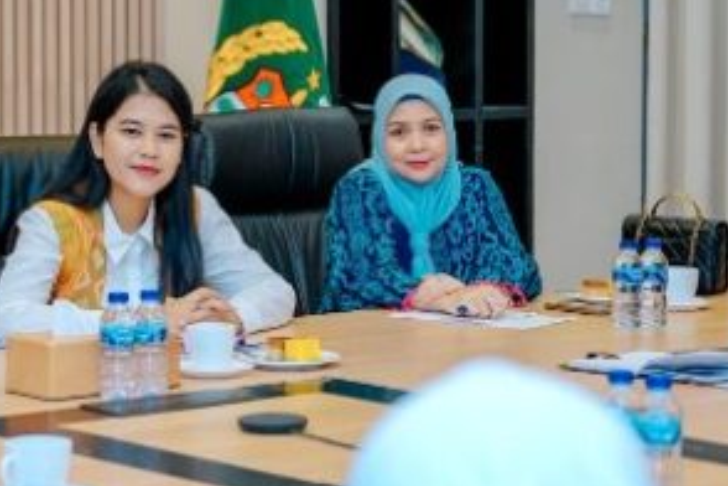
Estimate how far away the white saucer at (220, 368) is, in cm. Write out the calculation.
Endpoints: (179, 367), (252, 367)
Actual size ≈ 11.8 cm
Size in the image = 252 − 179 = 73 px
Focal length ≈ 2320 px
Distance from the camera = focal length × actual size / size in the image = 2320 × 11.8 / 73 = 375.0 cm
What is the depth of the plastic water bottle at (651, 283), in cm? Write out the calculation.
Endpoints: (655, 239), (652, 329)
Actual size ≈ 17.3 cm
Size in the image = √((655 − 652)² + (329 − 239)²) = 90 px
Distance from the camera = focal length × actual size / size in the image = 2320 × 17.3 / 90 = 446.0 cm
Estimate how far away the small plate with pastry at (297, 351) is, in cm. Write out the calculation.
Endpoints: (243, 353), (339, 354)
Actual size ≈ 16.0 cm
Size in the image = √((339 − 243)² + (354 − 353)²) = 96 px
Distance from the camera = focal length × actual size / size in the image = 2320 × 16.0 / 96 = 386.7 cm
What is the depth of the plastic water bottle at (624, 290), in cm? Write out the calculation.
Endpoints: (626, 242), (626, 329)
Actual size ≈ 16.8 cm
Size in the image = 329 − 242 = 87 px
Distance from the camera = focal length × actual size / size in the image = 2320 × 16.8 / 87 = 448.0 cm
